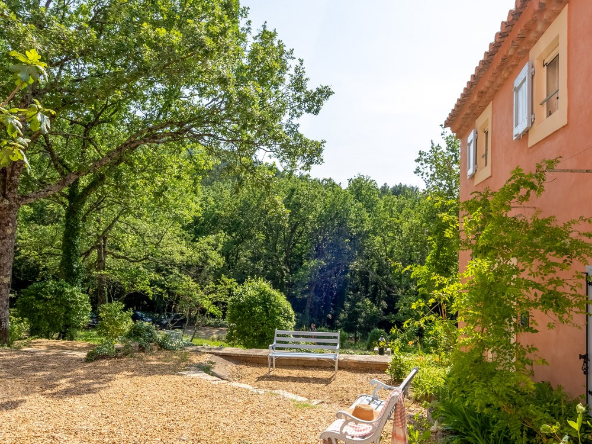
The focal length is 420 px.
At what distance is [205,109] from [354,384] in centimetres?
727

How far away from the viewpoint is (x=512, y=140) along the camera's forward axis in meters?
6.05

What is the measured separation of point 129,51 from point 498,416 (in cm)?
904

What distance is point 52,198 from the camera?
1355cm

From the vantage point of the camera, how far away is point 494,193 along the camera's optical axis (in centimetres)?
369

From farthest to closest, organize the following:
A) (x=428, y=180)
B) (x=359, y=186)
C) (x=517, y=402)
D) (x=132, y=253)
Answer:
(x=359, y=186), (x=428, y=180), (x=132, y=253), (x=517, y=402)

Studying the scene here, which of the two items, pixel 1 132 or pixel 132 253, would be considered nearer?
pixel 1 132

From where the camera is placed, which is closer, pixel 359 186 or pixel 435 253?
pixel 435 253

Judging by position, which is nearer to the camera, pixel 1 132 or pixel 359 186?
pixel 1 132

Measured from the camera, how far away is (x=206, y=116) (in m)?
10.4

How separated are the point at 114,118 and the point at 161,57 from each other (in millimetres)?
4552

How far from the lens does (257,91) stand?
35.8 ft

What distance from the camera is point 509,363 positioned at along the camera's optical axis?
3268 mm

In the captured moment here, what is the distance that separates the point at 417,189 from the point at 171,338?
38.8 meters

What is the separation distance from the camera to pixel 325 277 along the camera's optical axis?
31544mm

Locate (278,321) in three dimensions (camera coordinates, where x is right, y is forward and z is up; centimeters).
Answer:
(-45, 1144, -276)

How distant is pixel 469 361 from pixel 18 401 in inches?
234

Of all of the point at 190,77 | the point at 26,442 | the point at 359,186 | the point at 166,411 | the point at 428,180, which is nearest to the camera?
the point at 26,442

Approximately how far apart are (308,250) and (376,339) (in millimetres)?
9343

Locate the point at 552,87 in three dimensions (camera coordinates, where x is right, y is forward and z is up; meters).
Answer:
(3.26, 5.25, 1.69)

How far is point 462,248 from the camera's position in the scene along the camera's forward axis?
3.61m

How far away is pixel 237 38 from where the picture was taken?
36.7 ft

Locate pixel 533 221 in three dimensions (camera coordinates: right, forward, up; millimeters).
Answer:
(2151, 3660, -1)
